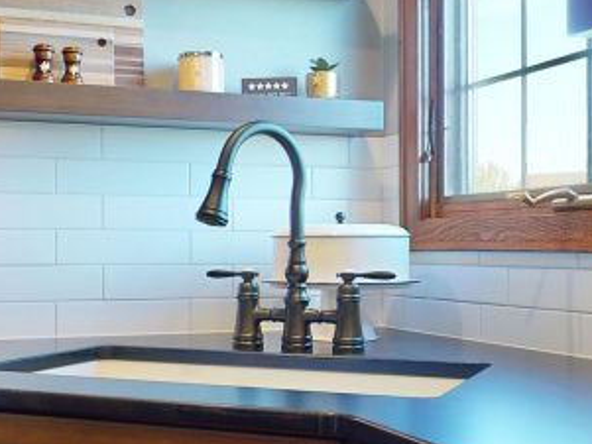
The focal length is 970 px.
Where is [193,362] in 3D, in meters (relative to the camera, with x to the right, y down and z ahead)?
(-0.20, 0.28, 1.91)

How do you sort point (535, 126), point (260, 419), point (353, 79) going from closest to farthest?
point (260, 419), point (535, 126), point (353, 79)

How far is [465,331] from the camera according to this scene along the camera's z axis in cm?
205

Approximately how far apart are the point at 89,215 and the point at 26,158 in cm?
18

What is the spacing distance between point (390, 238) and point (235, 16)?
70cm

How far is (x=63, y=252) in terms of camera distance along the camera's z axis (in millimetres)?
2140

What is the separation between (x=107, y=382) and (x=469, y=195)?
3.32 feet

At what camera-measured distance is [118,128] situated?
2185mm

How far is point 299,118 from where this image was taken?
2.12 m

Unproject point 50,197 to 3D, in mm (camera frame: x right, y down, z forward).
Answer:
(-537, -53, 2134)

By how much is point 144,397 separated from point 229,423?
14cm

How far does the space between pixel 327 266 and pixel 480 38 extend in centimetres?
67

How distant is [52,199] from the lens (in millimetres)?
2136

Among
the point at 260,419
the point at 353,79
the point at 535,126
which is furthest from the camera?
the point at 353,79

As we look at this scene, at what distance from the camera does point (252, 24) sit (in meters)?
2.31

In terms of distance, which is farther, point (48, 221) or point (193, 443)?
point (48, 221)

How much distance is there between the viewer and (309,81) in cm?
226

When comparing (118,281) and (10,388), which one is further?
(118,281)

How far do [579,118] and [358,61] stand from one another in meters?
0.70

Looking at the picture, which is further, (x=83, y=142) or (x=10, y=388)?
(x=83, y=142)

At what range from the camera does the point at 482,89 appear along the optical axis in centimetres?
218

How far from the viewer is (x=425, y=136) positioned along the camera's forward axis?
2.26 m

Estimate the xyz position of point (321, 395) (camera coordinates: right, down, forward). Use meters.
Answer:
(0.04, 0.24, 1.36)
